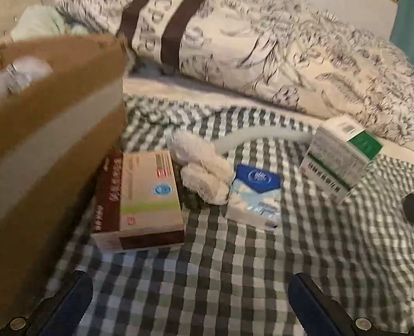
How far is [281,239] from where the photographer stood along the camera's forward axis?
0.701 feet

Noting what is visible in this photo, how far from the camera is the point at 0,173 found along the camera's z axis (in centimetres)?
8.9

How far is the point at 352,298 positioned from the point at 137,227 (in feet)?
0.673

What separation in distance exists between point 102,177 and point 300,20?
20.80 inches

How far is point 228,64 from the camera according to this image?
40.9 cm

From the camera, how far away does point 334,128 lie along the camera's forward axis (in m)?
0.258

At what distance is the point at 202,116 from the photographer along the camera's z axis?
0.363 m

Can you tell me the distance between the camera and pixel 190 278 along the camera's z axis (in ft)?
0.564

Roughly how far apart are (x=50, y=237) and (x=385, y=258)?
1.137 ft

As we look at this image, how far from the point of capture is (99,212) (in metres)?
0.177

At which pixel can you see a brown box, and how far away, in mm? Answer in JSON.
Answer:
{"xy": [140, 200], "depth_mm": 190}

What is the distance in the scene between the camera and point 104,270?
16.6 cm

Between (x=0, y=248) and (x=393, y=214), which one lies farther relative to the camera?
(x=393, y=214)

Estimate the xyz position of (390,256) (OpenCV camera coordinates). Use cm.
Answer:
(23.2, 9.7, 21.6)

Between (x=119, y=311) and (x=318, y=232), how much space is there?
0.679 feet

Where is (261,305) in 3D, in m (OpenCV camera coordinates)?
(0.045, 0.105, 0.160)

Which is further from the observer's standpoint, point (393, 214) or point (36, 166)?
point (393, 214)
